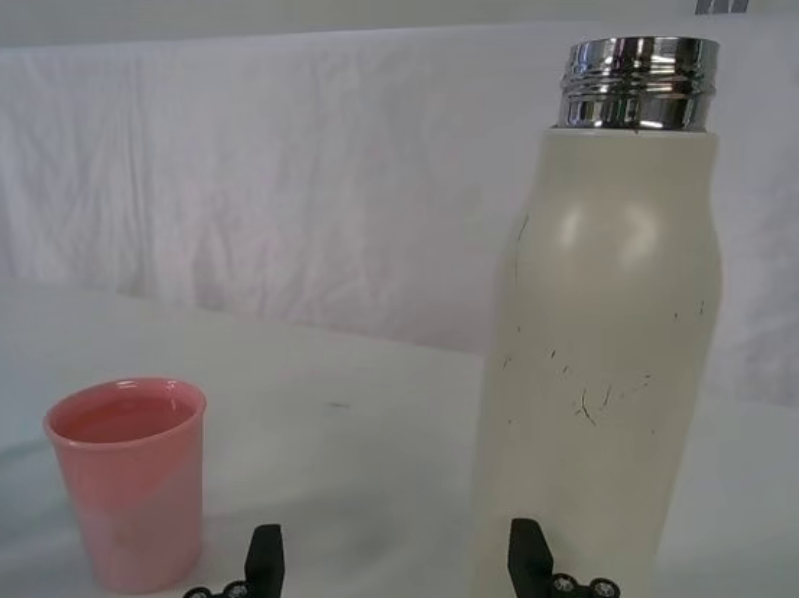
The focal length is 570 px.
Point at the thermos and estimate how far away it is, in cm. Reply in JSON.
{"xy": [604, 354], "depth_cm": 15.2}
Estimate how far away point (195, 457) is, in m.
0.262
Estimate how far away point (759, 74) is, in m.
0.462
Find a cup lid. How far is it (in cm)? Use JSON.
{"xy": [132, 478], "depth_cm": 23.6}
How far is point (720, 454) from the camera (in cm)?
39.7
